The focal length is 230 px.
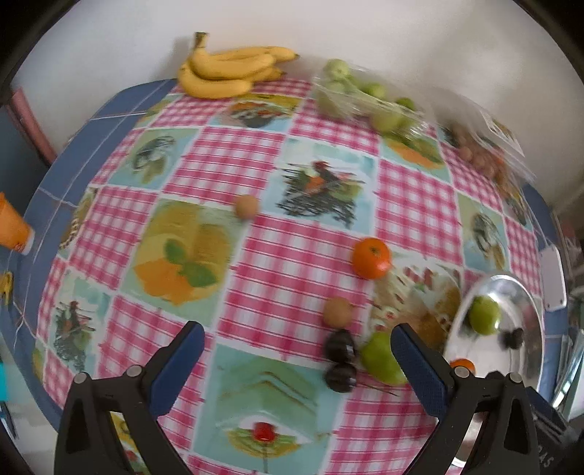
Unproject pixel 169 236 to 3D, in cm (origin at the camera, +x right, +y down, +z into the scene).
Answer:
(-13.4, -2.2, 21.0)

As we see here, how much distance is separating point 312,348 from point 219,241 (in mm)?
133

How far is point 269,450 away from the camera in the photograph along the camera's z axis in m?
0.142

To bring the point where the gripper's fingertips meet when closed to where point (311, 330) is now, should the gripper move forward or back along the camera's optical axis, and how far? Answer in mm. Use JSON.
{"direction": "forward", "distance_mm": 57}

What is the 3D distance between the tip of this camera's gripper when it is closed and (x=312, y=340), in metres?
0.067

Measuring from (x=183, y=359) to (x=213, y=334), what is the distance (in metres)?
0.105

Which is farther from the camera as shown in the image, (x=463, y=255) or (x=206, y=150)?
(x=206, y=150)

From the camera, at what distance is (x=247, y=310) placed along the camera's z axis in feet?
0.623

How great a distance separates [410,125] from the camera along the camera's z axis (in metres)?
0.251

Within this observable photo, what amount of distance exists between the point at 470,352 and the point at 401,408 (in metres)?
0.106

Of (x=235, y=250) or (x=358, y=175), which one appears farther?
(x=358, y=175)

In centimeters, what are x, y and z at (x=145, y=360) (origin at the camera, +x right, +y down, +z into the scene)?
(-14.4, 9.8, 16.2)

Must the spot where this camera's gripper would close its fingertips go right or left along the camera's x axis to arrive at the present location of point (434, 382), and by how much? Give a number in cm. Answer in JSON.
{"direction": "right", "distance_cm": 5.2}

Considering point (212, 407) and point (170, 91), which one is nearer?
point (212, 407)

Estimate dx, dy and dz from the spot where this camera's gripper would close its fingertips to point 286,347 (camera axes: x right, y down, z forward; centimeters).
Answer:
(-0.8, 4.2, 5.0)

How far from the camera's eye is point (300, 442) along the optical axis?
0.147 metres

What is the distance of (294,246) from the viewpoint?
21.5 cm

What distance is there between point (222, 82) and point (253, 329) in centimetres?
38.3

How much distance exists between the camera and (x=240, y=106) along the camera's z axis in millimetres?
297

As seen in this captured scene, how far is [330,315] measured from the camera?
0.575 ft

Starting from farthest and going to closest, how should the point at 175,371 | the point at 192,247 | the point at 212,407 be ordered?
1. the point at 192,247
2. the point at 212,407
3. the point at 175,371

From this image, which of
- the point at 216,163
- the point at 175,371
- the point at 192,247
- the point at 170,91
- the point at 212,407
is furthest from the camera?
the point at 170,91

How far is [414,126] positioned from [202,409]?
0.420m

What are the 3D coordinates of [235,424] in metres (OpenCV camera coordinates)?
(-0.053, 0.145, 0.150)

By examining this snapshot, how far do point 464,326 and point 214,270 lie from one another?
0.891 feet

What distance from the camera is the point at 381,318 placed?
0.638 ft

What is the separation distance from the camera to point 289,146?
0.262 metres
